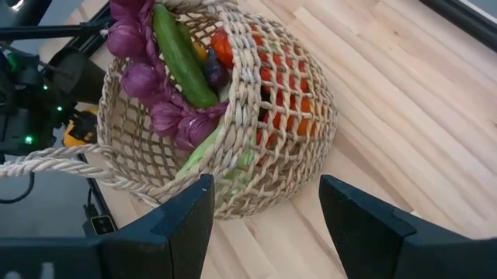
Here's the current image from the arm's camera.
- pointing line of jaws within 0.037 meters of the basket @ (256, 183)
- no
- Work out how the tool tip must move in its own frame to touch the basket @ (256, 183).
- 0.001 meters right; 0.084 meters down; 0.144 meters forward
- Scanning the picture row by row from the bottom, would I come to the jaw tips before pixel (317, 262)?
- no
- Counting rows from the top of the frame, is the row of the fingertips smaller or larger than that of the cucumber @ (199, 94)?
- larger
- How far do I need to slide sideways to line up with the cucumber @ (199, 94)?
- 0.077 meters left
